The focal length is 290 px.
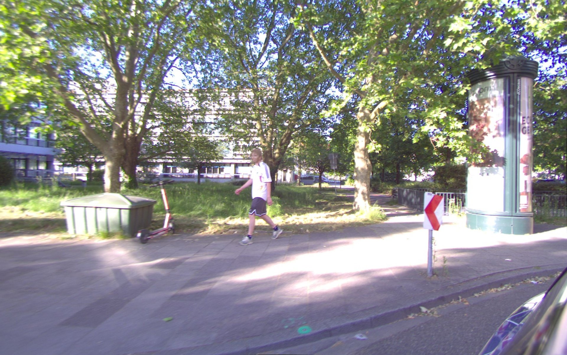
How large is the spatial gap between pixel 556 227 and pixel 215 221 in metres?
9.64

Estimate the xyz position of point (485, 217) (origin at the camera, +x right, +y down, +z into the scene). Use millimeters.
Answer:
(5546, 1115, 7903)

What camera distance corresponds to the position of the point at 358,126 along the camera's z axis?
1056 centimetres

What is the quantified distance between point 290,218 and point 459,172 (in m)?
12.6

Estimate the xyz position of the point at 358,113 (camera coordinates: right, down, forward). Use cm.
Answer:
(288, -210, 1064)

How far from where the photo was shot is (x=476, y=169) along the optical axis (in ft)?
26.9

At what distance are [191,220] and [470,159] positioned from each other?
24.3 feet

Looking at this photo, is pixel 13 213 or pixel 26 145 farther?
pixel 26 145

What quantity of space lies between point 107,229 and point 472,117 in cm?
991

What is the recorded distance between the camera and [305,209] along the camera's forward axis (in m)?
12.0

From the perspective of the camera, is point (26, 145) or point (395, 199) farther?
point (26, 145)

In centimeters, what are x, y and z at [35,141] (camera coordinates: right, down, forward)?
(-3024, -386, 3627)

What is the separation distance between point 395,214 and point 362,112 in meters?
3.93

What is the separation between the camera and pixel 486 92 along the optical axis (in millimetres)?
7996

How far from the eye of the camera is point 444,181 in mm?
17108

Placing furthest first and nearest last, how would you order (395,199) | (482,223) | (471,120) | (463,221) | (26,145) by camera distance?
(26,145)
(395,199)
(463,221)
(471,120)
(482,223)

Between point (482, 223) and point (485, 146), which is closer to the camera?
point (485, 146)

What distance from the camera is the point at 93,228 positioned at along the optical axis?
6.33 meters

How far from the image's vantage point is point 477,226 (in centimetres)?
817

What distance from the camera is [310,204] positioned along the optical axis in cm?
1418

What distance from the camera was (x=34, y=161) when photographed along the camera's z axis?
36335mm

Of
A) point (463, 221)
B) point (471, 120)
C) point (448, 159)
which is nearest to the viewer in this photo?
point (471, 120)

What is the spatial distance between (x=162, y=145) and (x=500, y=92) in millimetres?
28212
